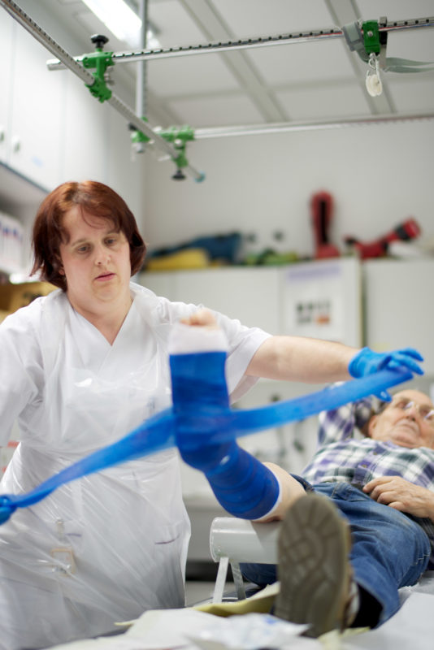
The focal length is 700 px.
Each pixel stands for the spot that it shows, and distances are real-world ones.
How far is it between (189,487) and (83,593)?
8.15 feet

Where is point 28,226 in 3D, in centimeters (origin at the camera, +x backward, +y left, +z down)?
(-309, 83, -43)

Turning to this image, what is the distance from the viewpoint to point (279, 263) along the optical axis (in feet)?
13.3

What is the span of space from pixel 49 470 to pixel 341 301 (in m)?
2.60

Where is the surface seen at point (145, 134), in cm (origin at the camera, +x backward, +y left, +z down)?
(-204, 21, -55)

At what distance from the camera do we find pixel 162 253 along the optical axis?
14.3 feet

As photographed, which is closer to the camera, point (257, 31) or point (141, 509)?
point (141, 509)

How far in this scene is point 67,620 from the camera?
4.58 feet

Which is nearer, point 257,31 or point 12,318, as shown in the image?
point 12,318

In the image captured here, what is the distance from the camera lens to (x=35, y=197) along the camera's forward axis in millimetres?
3066

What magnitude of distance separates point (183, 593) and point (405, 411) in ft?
3.18

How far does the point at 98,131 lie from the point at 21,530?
2.50m

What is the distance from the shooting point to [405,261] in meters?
3.81

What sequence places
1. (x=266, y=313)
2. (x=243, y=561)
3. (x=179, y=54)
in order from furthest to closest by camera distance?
(x=266, y=313) → (x=179, y=54) → (x=243, y=561)

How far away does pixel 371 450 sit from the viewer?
6.71 ft

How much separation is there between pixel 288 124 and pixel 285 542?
1537mm

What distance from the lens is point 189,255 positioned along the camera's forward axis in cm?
418

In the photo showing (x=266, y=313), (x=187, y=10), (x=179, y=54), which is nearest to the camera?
(x=179, y=54)

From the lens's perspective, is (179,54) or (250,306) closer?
(179,54)

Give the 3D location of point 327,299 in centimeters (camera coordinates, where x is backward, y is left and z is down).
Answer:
(-384, -60, -14)

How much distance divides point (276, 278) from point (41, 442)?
8.86ft

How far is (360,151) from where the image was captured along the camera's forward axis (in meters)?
4.20

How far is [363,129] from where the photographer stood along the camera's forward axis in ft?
13.8
